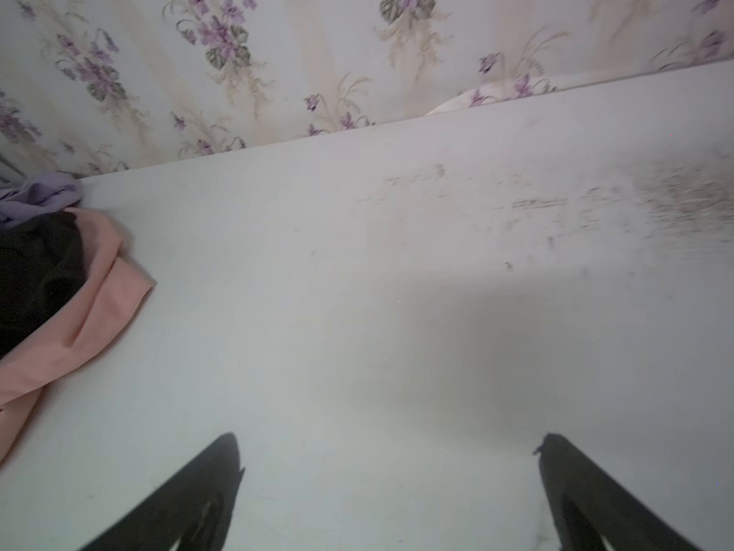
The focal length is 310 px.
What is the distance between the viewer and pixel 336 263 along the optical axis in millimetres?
304

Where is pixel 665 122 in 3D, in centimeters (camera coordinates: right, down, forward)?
(27.8, -13.3, 26.9)

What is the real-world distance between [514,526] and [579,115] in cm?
34.6

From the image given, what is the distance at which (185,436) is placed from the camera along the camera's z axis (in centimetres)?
26.3

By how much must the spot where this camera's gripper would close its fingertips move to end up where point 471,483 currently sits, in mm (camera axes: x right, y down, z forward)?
(59, 69, 92)

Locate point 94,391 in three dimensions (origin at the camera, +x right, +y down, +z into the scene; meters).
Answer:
(-0.260, 0.104, 0.314)

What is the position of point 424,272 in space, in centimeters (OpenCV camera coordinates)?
(5.1, -0.2, 26.9)

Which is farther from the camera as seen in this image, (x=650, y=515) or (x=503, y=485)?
(x=503, y=485)

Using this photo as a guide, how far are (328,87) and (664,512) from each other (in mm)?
482

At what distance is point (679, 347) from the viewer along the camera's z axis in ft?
0.606

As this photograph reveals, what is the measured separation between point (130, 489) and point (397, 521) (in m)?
0.213

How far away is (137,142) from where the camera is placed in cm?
52.5

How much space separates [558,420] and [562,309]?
73mm

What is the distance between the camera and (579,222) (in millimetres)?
247

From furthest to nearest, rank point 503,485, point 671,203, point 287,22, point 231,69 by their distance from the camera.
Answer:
point 231,69 > point 287,22 > point 671,203 > point 503,485

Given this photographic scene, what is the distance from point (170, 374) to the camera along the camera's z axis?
0.298m

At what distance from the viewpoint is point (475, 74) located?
1.216 ft

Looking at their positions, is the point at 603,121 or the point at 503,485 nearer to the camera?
the point at 503,485

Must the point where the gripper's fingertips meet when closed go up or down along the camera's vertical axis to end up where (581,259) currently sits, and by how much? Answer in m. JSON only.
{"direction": "up", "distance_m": 0.061}

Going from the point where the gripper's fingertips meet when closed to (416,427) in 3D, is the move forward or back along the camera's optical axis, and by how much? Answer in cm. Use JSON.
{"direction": "forward", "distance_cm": 11.6}

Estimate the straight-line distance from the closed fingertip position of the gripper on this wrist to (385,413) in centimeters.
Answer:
13.5

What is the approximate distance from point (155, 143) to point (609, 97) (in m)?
0.630

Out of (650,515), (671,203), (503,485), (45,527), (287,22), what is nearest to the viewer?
(650,515)

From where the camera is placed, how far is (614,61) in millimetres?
333

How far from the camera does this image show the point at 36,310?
33.5 centimetres

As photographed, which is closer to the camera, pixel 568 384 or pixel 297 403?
pixel 568 384

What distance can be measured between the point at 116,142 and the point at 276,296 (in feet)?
1.486
